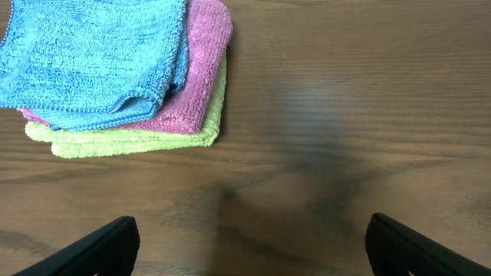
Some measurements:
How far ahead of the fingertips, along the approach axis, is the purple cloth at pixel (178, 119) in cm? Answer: 8.8
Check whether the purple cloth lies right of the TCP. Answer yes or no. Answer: No.
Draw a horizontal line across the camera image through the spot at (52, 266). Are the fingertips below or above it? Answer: Above.
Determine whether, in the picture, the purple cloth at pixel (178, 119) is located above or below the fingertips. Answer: Above.
